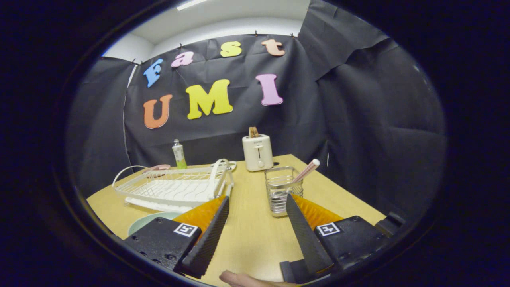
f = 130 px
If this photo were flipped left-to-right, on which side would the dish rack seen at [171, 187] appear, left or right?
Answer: Right.
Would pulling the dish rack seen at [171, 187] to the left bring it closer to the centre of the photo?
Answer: No.
